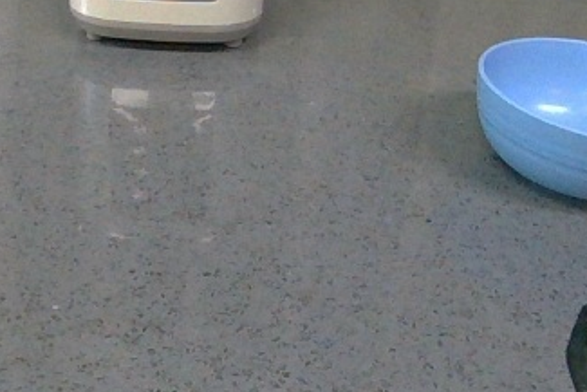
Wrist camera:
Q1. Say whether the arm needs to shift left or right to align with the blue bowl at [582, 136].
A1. With the gripper as reference, the blue bowl at [582, 136] sits to the right.

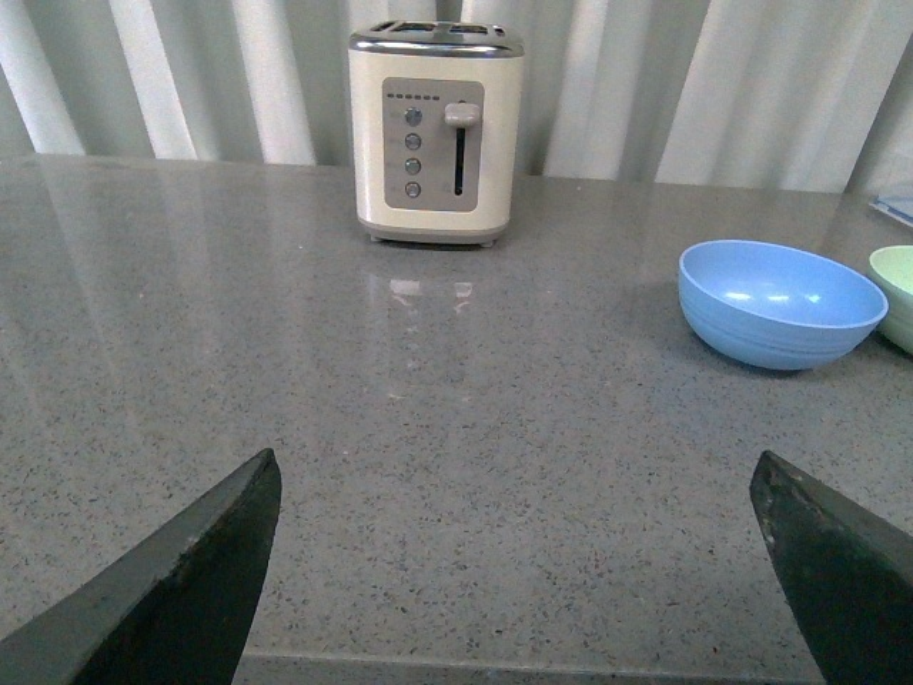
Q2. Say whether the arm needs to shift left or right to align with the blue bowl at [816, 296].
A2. With the gripper as reference, the blue bowl at [816, 296] sits to the right.

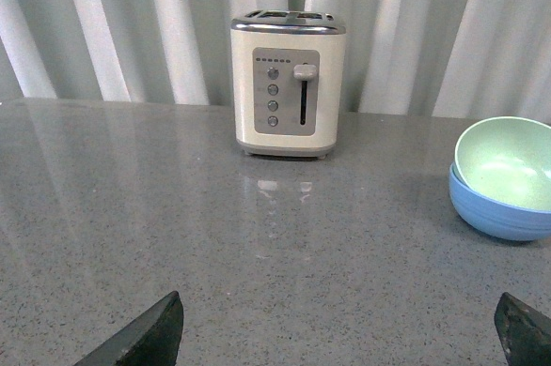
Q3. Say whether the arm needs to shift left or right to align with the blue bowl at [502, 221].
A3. With the gripper as reference, the blue bowl at [502, 221] sits to the right.

